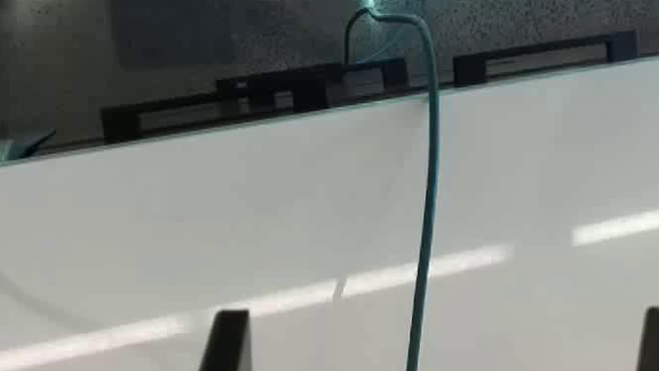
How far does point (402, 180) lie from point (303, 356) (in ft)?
0.592

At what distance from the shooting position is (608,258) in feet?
2.351

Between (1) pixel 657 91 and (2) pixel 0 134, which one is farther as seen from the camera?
(2) pixel 0 134

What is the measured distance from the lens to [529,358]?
27.83 inches

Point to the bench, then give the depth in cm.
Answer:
[230,217], 60.6 cm

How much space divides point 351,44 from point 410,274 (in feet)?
3.012

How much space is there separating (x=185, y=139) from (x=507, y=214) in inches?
11.93

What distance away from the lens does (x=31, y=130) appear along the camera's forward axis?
53.14 inches

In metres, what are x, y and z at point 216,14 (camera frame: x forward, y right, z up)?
(1.416, -0.216, 0.325)

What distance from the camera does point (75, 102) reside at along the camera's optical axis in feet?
4.475

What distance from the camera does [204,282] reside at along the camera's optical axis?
60.6cm

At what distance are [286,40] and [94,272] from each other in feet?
3.141

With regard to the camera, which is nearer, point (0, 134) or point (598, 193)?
point (598, 193)

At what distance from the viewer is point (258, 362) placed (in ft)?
2.062

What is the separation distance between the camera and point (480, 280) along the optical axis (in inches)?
26.79

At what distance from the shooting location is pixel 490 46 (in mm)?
1597

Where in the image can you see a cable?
[422,266]

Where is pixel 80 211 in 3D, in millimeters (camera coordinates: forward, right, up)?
(571, -198, -21)

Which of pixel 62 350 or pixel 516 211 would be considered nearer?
pixel 62 350
